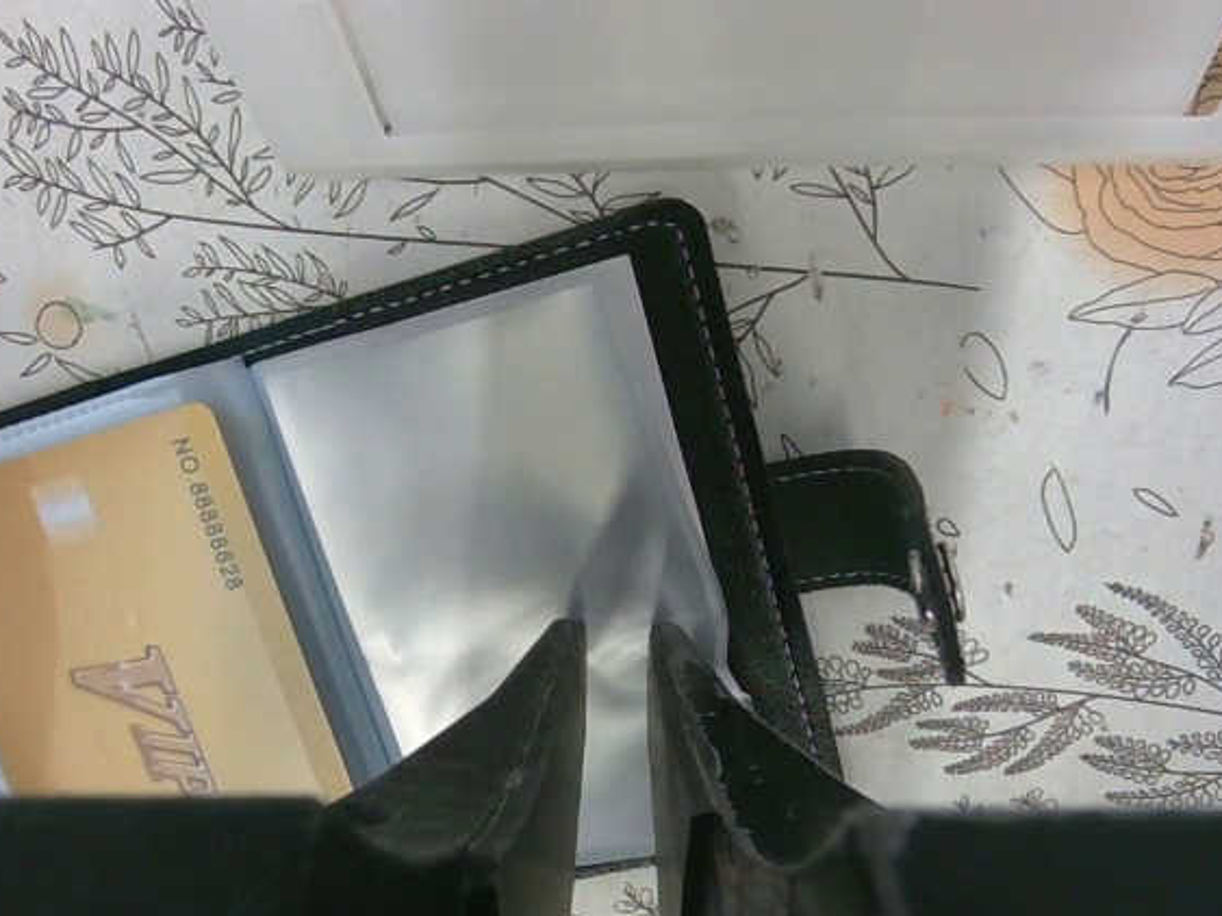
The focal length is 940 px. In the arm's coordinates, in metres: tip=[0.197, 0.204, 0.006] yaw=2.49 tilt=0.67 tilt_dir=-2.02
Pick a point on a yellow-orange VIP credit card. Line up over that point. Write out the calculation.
Yellow-orange VIP credit card: pixel (83, 548)
Spot straight below the gripper: (614, 644)
Offset right in the image ≈ -0.081 m
Offset up in the image ≈ 0.017 m
Image right, in the arm's axes = (cos(yaw), sin(yaw)) = (cos(2.49), sin(2.49)) = (-0.795, 0.606)
Image up, in the arm's axes = (-sin(yaw), cos(yaw)) = (-0.606, -0.795)
Move = offset right · image right + offset up · image up = -0.081 · (-0.795, 0.606) + 0.017 · (-0.606, -0.795) = (0.054, -0.063) m
New position = tip + move = (0.197, 0.204) + (0.054, -0.063) = (0.251, 0.141) m
Distance to move = √(0.054² + (-0.063)²) = 0.083 m
Lined up before the move (within 0.02 m)? 0.083 ≥ 0.02, so no
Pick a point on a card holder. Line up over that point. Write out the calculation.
Card holder: pixel (491, 450)
Spot straight below the gripper: (614, 644)
Offset right in the image ≈ -0.019 m
Offset up in the image ≈ 0.031 m
Image right, in the arm's axes = (cos(yaw), sin(yaw)) = (cos(2.49), sin(2.49)) = (-0.795, 0.606)
Image up, in the arm's axes = (-sin(yaw), cos(yaw)) = (-0.606, -0.795)
Move = offset right · image right + offset up · image up = -0.019 · (-0.795, 0.606) + 0.031 · (-0.606, -0.795) = (-0.004, -0.036) m
New position = tip + move = (0.197, 0.204) + (-0.004, -0.036) = (0.193, 0.168) m
Distance to move = √((-0.004)² + (-0.036)²) = 0.036 m
Lined up before the move (within 0.02 m)? 0.036 ≥ 0.02, so no
